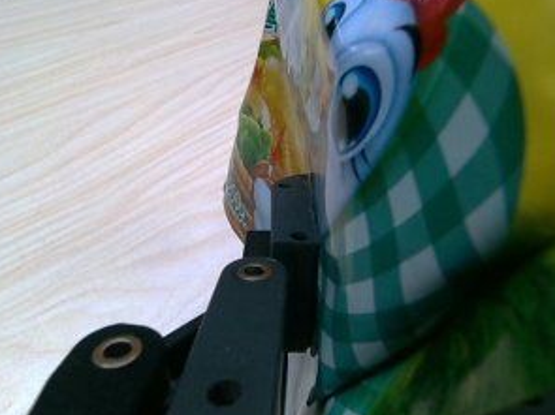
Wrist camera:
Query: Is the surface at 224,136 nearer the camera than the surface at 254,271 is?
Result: No
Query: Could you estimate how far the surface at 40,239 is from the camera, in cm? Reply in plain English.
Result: Measured from the camera, the surface at 40,239 is 20.5 cm away.
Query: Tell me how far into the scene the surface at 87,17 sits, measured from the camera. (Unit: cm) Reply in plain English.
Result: The distance from the camera to the surface at 87,17 comes out to 35.7 cm.
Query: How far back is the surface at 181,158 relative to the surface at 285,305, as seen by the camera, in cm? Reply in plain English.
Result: The surface at 181,158 is more remote from the camera than the surface at 285,305 by 17.5 cm.
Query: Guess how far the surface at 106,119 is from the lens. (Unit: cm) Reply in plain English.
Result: In this image, the depth of the surface at 106,119 is roughly 26.7 cm.
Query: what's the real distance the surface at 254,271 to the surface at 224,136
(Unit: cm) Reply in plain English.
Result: The distance from the surface at 254,271 to the surface at 224,136 is 19.1 cm.
